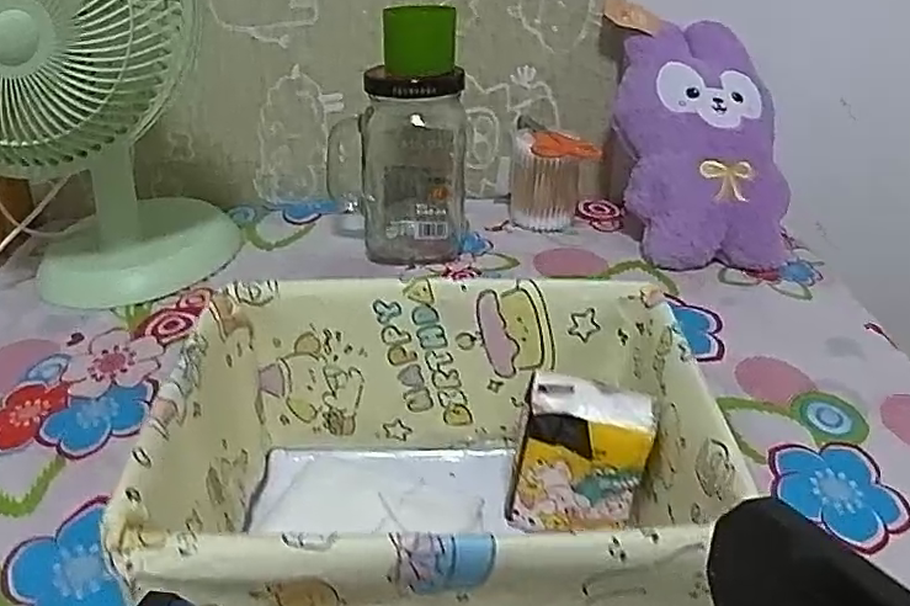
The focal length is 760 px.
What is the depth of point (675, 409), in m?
0.278
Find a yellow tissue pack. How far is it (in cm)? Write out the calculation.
Position in the image: (585, 469)
Edge pixels: (521, 446), (644, 470)
Size in pixels = sqrt((644 - 521)^2 + (470 - 446)^2) = 125 px
Actual size ≈ 4.8 cm
Depth = focal length * actual size / size in pixels = 760 * 4.8 / 125 = 29.2 cm
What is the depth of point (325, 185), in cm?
66.3
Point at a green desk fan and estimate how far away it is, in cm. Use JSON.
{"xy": [53, 69], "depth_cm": 36.2}
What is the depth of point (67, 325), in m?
0.476
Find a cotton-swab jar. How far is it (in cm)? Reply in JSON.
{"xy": [546, 180], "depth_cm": 59.6}
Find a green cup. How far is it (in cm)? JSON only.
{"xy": [420, 42], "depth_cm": 47.9}
